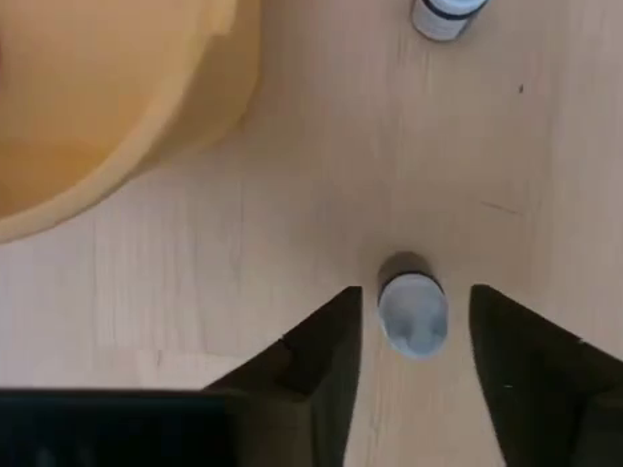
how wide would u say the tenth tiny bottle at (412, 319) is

approx. 1.7 cm

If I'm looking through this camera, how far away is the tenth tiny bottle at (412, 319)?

approx. 10.3 cm

